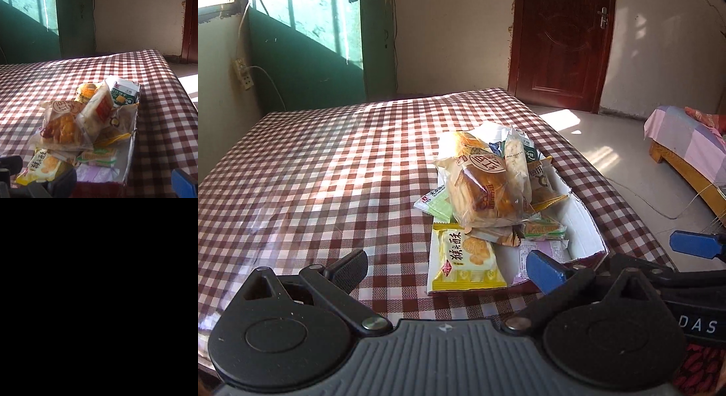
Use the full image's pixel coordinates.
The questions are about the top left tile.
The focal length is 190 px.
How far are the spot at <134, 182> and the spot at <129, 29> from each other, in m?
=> 1.676 m
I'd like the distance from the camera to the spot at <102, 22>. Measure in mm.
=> 1710 mm
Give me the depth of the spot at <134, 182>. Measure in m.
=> 0.255 m
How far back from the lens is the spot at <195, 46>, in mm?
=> 1671 mm
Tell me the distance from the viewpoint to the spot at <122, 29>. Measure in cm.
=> 172.8 cm
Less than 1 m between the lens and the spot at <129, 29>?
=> No
